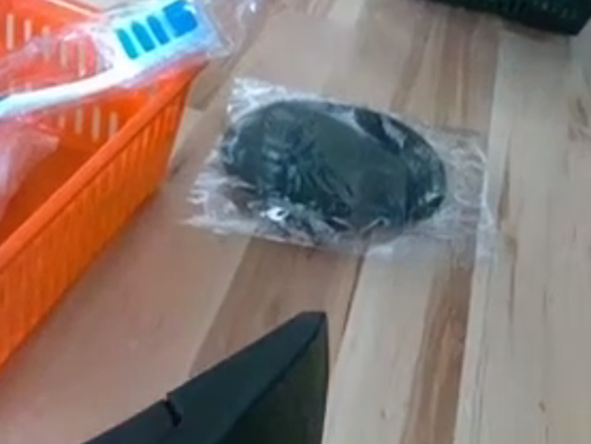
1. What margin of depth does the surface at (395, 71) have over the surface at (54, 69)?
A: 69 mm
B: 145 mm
B
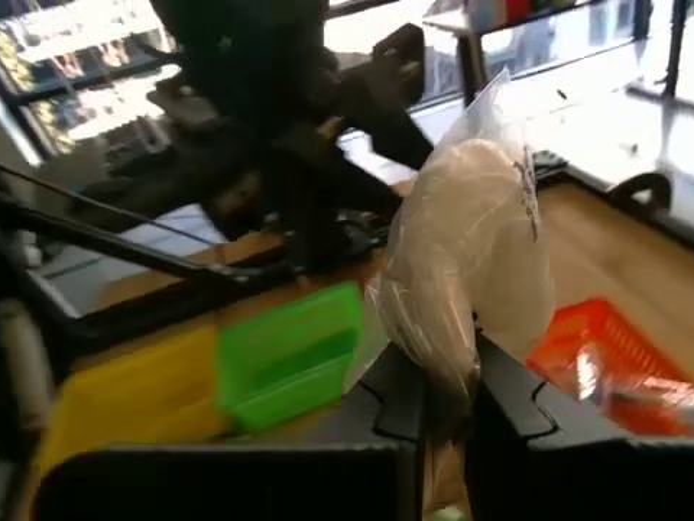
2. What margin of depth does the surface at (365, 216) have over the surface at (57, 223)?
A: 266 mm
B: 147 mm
B
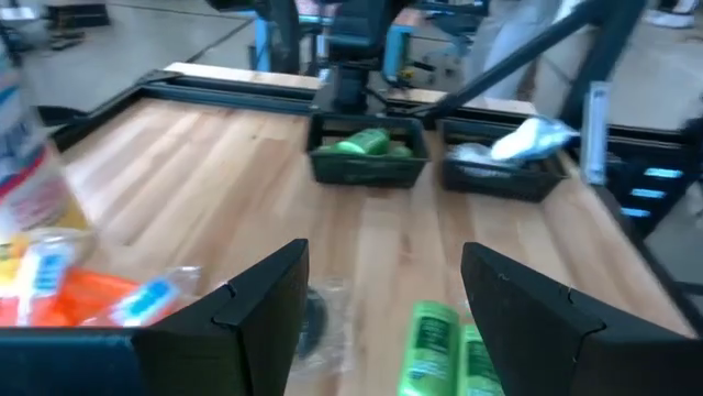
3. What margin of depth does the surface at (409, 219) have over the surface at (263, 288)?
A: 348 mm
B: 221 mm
A
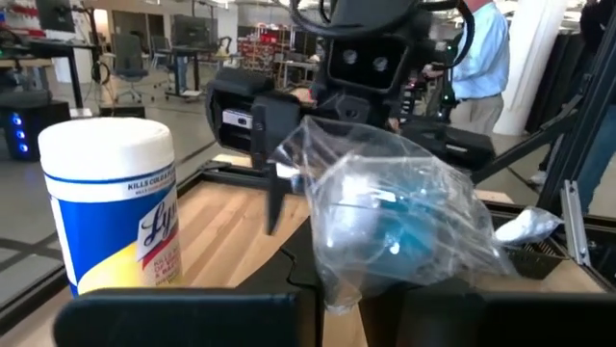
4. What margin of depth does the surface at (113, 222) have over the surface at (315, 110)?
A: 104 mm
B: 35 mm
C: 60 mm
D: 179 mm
C
